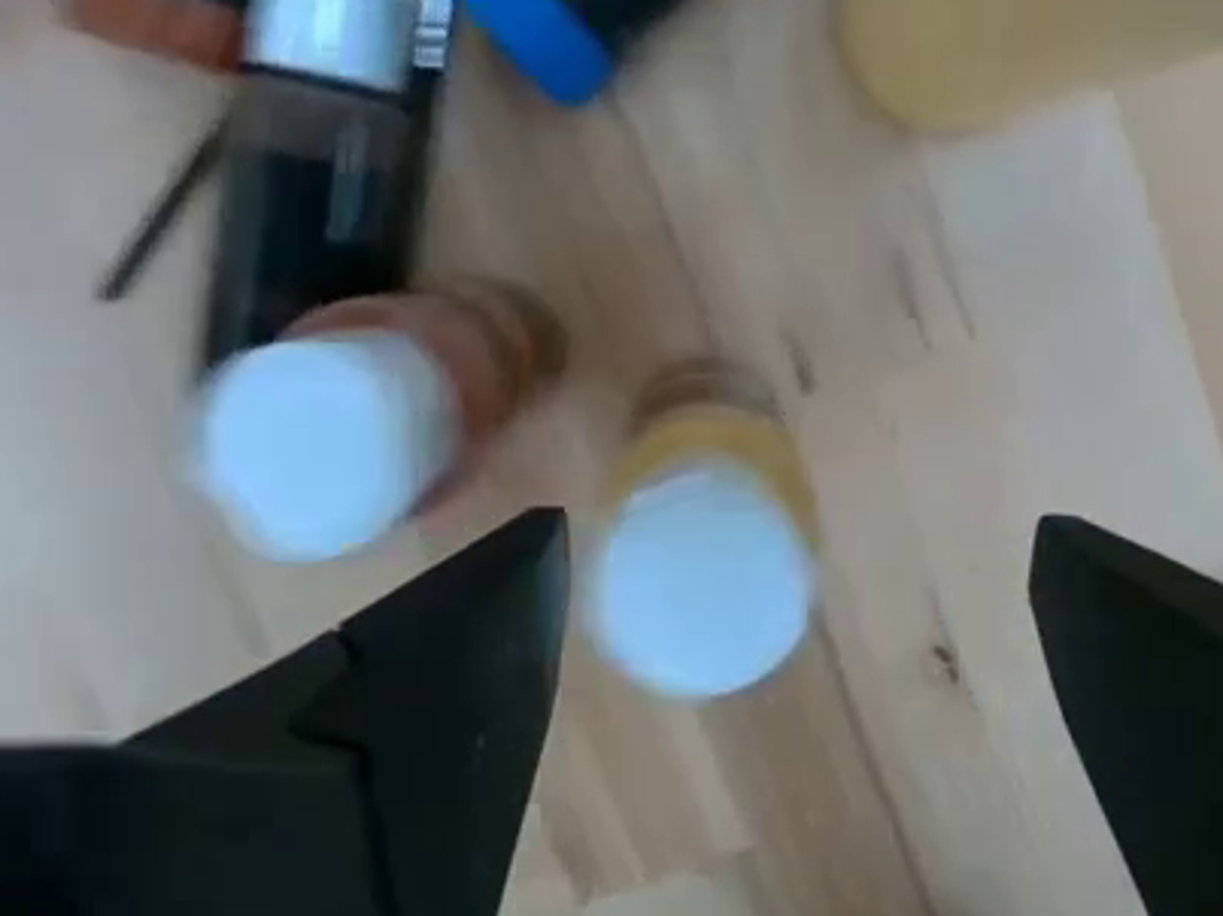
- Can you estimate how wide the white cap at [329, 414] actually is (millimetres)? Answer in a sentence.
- The white cap at [329, 414] has a width of 32 mm.
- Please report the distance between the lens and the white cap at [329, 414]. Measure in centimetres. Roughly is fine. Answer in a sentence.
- The white cap at [329, 414] appears at a camera distance of 12 cm.
